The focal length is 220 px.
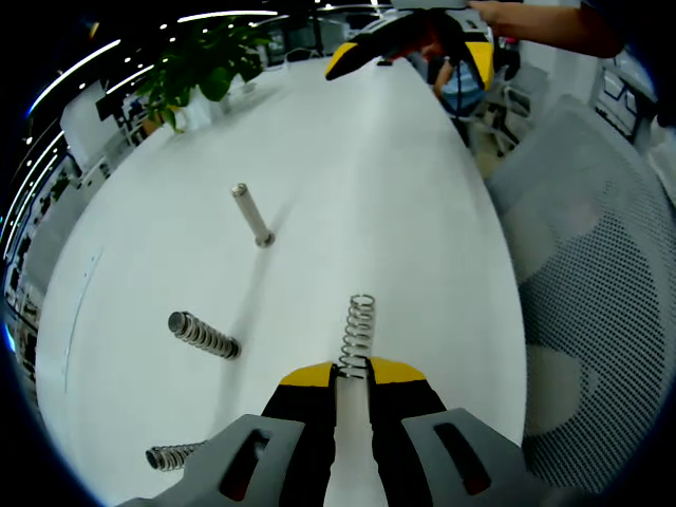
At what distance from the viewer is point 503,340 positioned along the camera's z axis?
0.394 ft

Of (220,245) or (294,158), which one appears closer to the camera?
(220,245)

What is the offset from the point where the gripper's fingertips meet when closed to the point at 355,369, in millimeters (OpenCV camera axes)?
(1, 7, 5)

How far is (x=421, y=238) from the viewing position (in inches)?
6.79

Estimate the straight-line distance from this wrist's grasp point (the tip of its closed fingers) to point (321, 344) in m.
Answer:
0.03

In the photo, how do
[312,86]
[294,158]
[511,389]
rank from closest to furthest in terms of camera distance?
[511,389] → [294,158] → [312,86]

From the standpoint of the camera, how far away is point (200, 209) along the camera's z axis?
8.57 inches

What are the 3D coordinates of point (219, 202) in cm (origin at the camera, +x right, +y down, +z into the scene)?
(-14.6, -6.3, 22.0)

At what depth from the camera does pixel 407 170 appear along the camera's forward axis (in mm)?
224

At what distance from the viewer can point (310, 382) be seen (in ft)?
0.27

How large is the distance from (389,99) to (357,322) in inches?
17.62

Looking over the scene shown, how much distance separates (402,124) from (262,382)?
365mm

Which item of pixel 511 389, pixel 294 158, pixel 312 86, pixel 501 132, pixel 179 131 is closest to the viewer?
pixel 511 389

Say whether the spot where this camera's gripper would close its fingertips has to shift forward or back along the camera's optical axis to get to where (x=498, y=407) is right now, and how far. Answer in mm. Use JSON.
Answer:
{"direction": "back", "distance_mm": 20}

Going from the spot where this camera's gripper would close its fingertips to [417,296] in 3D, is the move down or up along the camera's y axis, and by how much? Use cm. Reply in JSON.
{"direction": "up", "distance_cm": 3.2}

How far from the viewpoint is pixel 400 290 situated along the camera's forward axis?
0.15 metres

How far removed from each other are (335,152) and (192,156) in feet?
0.94

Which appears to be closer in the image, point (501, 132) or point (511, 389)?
point (511, 389)

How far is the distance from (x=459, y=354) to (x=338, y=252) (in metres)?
0.11

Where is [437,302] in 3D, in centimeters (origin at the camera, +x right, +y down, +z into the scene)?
(6.2, 3.0, 14.2)

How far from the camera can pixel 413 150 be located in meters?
0.25

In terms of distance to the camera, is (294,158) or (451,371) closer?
(451,371)

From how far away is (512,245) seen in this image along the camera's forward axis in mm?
176

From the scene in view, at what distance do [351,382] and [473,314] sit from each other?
93mm

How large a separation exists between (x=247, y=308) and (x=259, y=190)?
5.29 inches

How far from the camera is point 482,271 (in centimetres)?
15.1

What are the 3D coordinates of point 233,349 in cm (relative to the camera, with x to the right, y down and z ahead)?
(-7.6, 6.1, 12.7)
